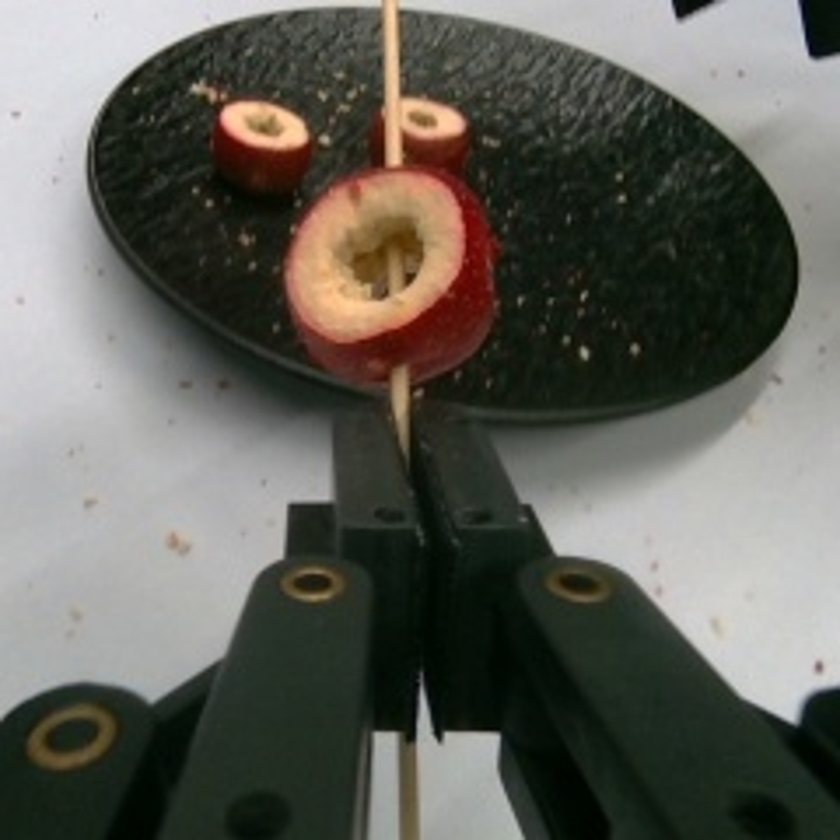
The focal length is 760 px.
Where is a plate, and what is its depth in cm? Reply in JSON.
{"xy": [635, 208], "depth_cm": 24.3}
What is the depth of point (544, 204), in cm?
24.4
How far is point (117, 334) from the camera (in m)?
0.199
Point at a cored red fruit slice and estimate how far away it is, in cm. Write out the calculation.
Position in the image: (400, 208)
Edges: (285, 276), (491, 276)
Apparent span = 491 - 285 = 206 px
Real span ≈ 2.5 cm
Distance = focal length · real span / apparent span = 760 · 2.5 / 206 = 9.2 cm
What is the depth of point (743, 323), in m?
0.196
